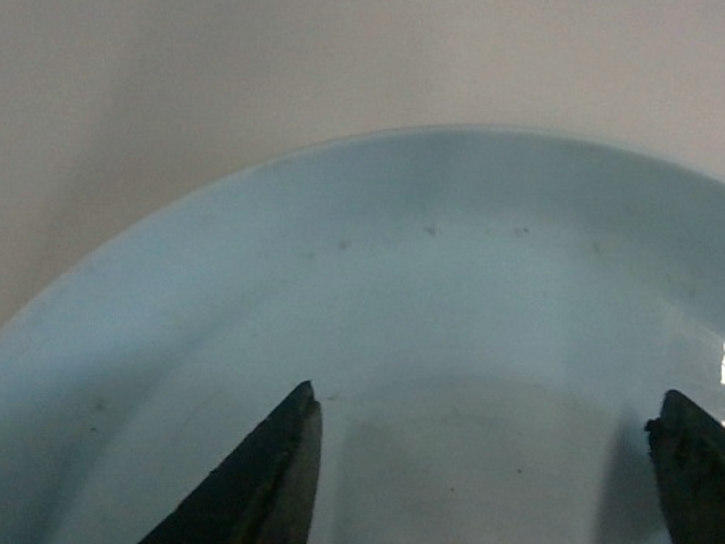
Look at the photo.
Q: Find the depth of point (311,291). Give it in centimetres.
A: 11.7 centimetres
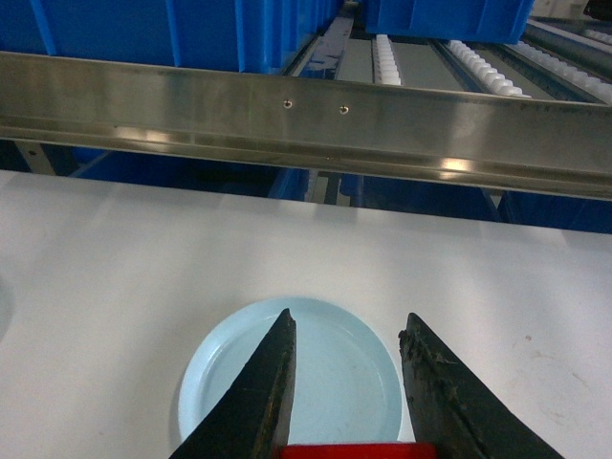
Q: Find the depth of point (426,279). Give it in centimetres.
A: 42.9 centimetres
